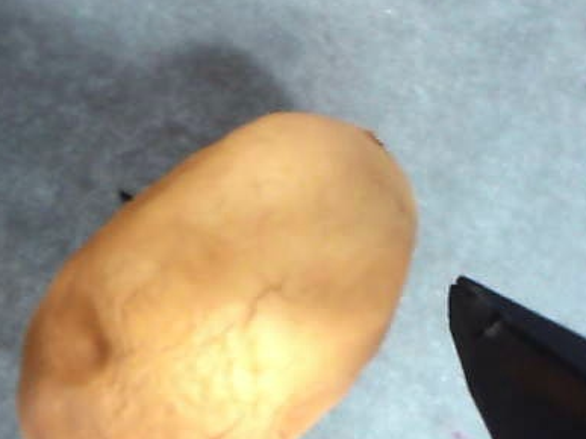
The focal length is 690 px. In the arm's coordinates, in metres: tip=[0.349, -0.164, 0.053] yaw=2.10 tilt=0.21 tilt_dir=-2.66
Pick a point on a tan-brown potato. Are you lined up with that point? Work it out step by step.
Tan-brown potato: pixel (224, 315)
Going straight down, the gripper lands at: (220, 303)
Offset right in the picture: about 0.001 m
Offset up in the picture: about 0.003 m
Picture right, in the arm's axes = (cos(yaw), sin(yaw)) = (cos(2.10), sin(2.10)) = (-0.505, 0.863)
Picture up, in the arm's axes = (-sin(yaw), cos(yaw)) = (-0.863, -0.505)
Move = offset right * picture right + offset up * picture up = 0.001 * (-0.505, 0.863) + 0.003 * (-0.863, -0.505) = (-0.003, -0.001) m
Target = tip + move = (0.349, -0.164) + (-0.003, -0.001) = (0.346, -0.165) m
Distance to move = sqrt((-0.003)^2 + (-0.001)^2) = 0.003 m
Lined up (within 0.02 m)? 0.003 < 0.02, so yes
